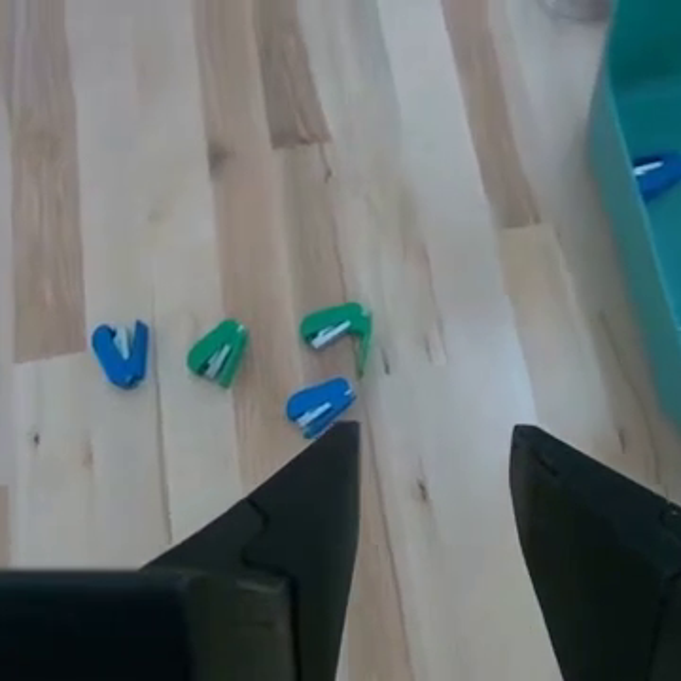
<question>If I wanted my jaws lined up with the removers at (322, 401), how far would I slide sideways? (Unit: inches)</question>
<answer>1.7 left</answer>
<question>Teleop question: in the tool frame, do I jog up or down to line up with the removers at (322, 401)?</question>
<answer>down</answer>
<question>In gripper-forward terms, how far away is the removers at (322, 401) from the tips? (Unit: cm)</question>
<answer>21.8</answer>
